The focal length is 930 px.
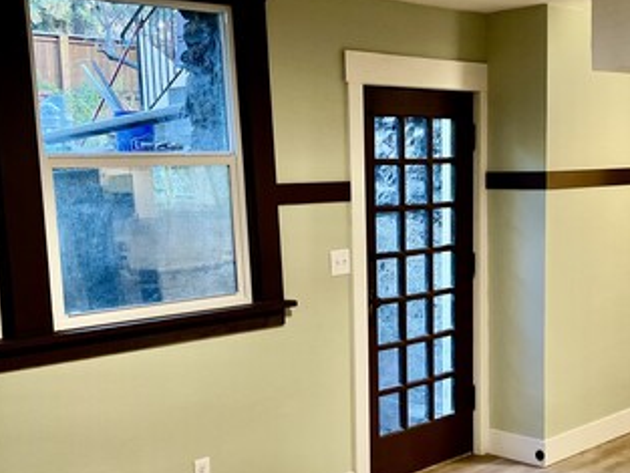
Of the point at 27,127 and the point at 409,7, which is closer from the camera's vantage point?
the point at 27,127

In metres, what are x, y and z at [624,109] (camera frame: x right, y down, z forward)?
(1.66, -0.68, 4.90)

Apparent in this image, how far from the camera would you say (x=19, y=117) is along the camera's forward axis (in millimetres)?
3221

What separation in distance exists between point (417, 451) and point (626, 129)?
6.74 ft

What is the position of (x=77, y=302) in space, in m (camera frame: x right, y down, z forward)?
(-0.84, 0.24, 3.43)

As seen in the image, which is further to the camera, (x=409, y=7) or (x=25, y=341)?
(x=409, y=7)

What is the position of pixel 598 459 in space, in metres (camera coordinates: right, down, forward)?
(1.47, 1.16, 4.63)

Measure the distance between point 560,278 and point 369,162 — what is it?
1171 mm

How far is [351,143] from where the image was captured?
4159 mm

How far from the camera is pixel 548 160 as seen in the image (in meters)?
4.48

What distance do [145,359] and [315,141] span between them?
119 cm

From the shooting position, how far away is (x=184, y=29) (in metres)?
3.72

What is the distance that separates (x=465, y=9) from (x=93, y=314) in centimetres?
233

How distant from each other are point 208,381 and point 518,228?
5.93 feet

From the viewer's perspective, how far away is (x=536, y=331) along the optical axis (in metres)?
4.56

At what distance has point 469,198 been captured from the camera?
15.5ft

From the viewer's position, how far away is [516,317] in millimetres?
4656

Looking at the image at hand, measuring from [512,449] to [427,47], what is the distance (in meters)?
2.08

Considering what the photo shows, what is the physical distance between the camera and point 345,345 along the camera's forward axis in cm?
419

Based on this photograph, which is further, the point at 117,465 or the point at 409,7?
the point at 409,7
